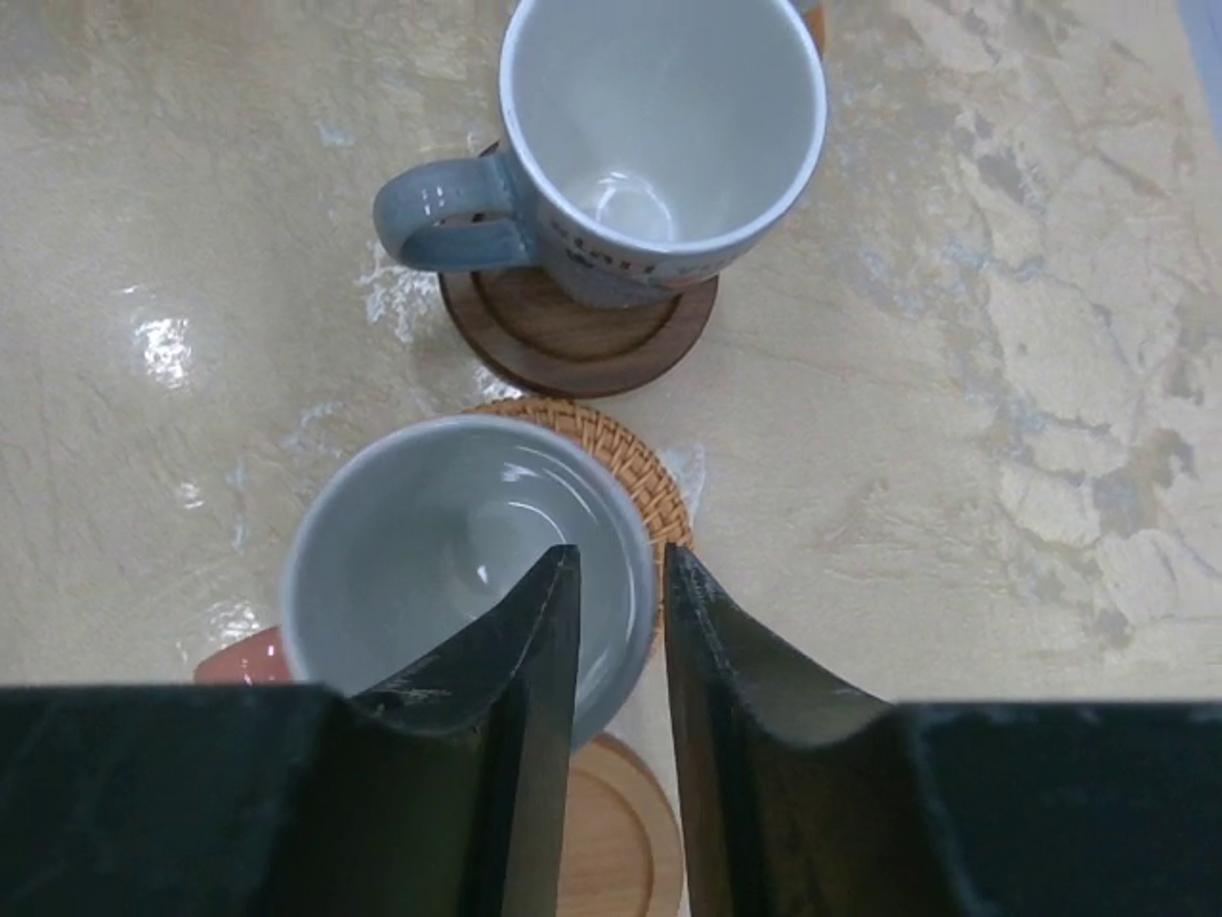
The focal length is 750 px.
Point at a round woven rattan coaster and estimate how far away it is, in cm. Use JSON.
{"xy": [640, 444], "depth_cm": 23.7}
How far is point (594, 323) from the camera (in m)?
0.24
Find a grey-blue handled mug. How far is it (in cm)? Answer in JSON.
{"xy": [659, 115], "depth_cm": 19.4}
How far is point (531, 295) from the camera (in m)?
0.23
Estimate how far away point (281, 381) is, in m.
0.23
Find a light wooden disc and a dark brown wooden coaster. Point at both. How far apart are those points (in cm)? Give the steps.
Light wooden disc: pixel (615, 851), depth ≈ 22.6 cm
Dark brown wooden coaster: pixel (573, 335), depth ≈ 23.4 cm
Gap in the image plane ≈ 15.8 cm
Depth gap = 23.4 - 22.6 = 0.8 cm
Straight-line distance = sqrt(gap in the image plane^2 + depth gap^2) = sqrt(15.8^2 + 0.8^2) = 15.8 cm
